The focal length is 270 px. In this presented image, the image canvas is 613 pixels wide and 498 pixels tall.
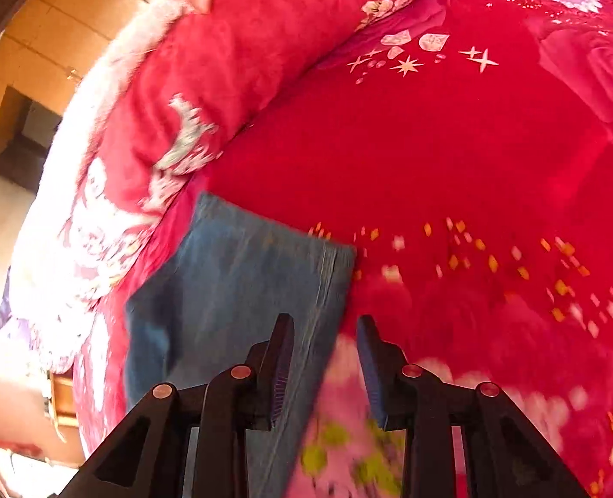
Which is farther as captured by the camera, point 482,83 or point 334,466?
point 482,83

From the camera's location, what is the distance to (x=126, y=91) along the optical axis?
20.6 centimetres

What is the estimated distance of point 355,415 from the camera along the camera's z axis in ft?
0.396

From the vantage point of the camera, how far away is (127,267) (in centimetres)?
37.7

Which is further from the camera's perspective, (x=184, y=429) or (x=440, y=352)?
(x=440, y=352)

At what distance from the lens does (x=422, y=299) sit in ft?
0.406

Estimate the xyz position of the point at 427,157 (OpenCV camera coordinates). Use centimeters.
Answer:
(7.5, -5.8, 14.8)

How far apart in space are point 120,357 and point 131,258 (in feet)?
0.547

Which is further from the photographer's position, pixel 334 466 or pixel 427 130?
pixel 427 130

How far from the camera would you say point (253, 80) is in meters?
0.226

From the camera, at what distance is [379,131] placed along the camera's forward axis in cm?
17.7

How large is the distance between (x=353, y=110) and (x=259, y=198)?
11.2 cm

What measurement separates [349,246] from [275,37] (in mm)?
210

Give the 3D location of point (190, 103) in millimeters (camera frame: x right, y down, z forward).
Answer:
(-117, -145, 219)

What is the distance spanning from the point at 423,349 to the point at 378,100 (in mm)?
187

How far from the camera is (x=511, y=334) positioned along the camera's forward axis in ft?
0.299

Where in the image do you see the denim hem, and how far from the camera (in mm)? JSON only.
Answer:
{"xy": [238, 284], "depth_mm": 195}

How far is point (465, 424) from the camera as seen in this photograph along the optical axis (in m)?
0.057
